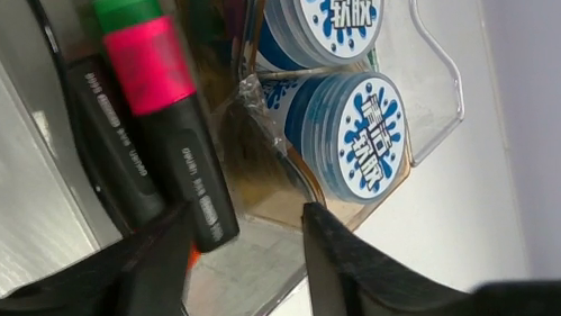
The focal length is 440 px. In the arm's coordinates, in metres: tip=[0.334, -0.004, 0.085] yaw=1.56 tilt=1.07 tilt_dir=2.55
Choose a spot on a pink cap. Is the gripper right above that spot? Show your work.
Pink cap: pixel (143, 51)
Where the gripper would land: (175, 196)
Gap right in the picture ~ -0.014 m
Gap up in the picture ~ 0.057 m
Picture right, in the arm's axes = (cos(yaw), sin(yaw)) = (cos(1.56), sin(1.56)) = (0.011, 1.000)
Picture up, in the arm's axes = (-sin(yaw), cos(yaw)) = (-1.000, 0.011)
Move = gap right * picture right + gap up * picture up = -0.014 * (0.011, 1.000) + 0.057 * (-1.000, 0.011) = (-0.057, -0.013) m
Target = tip + move = (0.334, -0.004) + (-0.057, -0.013) = (0.277, -0.017) m
Length of the move = sqrt((-0.057)**2 + (-0.013)**2) = 0.058 m
Lined up (within 0.02 m)? 0.058 >= 0.02, so no
